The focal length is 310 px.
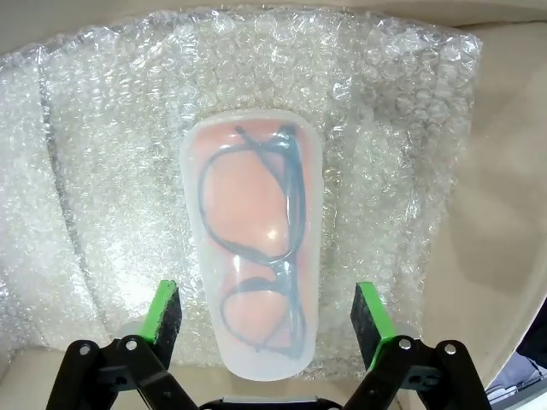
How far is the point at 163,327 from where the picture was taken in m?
0.107

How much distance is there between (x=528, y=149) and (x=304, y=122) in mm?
95

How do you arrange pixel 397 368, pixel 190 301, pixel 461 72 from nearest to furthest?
pixel 397 368 → pixel 461 72 → pixel 190 301

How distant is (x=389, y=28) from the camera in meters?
0.112

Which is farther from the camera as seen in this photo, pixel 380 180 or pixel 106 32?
pixel 380 180

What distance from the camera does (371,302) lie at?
0.382ft

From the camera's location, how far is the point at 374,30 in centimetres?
11.5

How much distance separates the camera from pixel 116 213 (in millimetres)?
160

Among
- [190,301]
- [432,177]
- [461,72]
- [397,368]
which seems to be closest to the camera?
[397,368]

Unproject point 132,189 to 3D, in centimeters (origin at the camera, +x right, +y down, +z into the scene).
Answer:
(-7.6, -1.2, 15.4)

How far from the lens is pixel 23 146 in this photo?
0.136m

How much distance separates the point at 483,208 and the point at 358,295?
0.067 m

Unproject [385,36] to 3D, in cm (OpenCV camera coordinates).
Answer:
(4.9, -7.8, 11.6)

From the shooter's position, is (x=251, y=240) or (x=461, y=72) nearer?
(x=461, y=72)

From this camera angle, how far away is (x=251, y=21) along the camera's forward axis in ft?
0.380

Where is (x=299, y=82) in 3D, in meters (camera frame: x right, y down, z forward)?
(0.012, -0.058, 0.131)

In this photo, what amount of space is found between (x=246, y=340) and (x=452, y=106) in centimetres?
17.9

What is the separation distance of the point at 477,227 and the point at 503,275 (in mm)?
25

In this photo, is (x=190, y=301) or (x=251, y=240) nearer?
(x=251, y=240)

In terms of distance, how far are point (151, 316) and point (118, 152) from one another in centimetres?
8.7

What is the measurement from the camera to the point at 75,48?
0.116 m

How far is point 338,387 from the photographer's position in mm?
198

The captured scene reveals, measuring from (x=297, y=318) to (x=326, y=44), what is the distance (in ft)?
0.495
